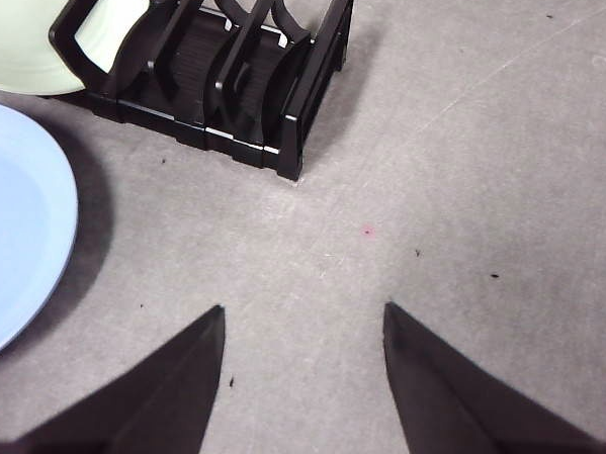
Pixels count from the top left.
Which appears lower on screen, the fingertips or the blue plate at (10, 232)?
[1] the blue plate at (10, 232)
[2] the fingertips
2

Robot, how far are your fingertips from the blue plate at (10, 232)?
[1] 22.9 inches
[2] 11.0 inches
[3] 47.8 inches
2

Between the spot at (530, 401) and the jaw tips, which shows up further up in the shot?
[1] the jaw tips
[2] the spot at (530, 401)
1

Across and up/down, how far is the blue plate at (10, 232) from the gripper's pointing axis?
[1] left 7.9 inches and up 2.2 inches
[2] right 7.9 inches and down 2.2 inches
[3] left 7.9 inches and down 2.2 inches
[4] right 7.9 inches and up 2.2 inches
3

